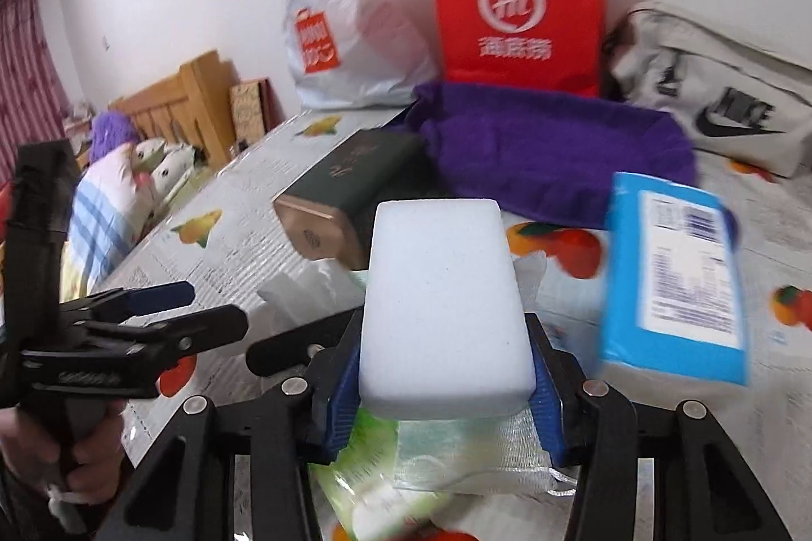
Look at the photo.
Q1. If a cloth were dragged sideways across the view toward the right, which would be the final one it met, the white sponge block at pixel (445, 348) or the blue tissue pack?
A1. the blue tissue pack

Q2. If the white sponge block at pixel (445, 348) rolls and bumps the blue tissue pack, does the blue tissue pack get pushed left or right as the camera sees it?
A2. right

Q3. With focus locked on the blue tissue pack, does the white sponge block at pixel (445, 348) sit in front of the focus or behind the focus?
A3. in front of the focus

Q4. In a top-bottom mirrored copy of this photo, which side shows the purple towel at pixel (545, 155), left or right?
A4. right

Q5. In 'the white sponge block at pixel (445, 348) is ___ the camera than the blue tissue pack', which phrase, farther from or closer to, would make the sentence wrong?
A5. farther from

